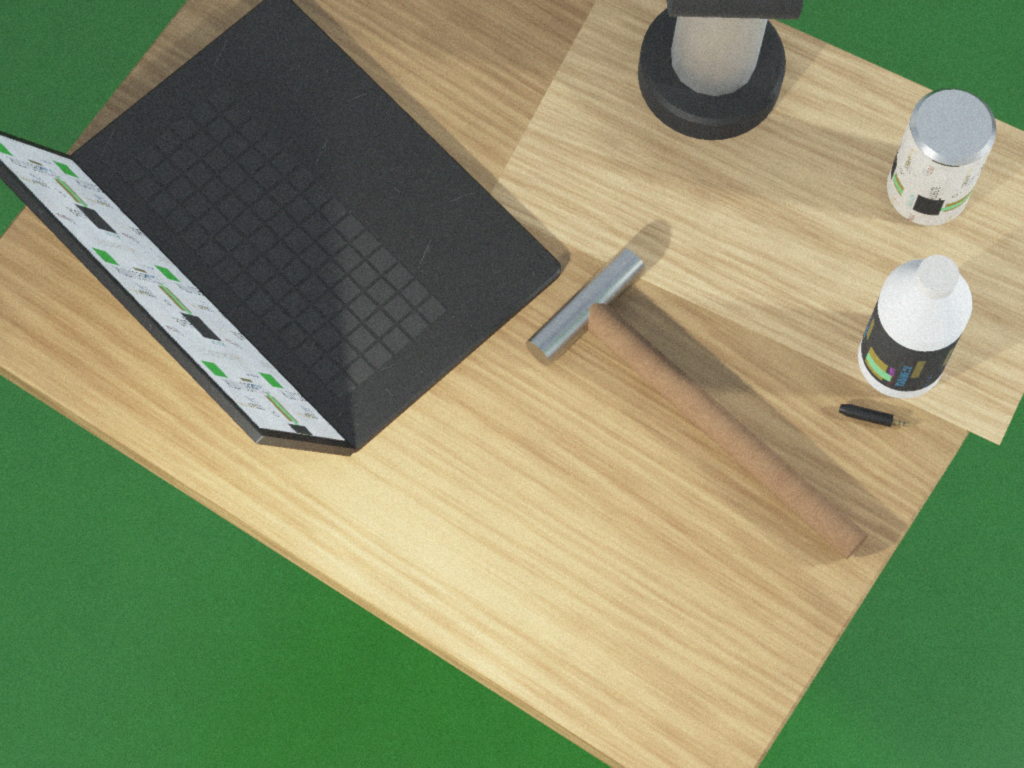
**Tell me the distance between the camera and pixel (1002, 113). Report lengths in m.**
3.31

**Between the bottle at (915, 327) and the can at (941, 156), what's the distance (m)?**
0.15

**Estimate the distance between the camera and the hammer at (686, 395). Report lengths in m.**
2.21

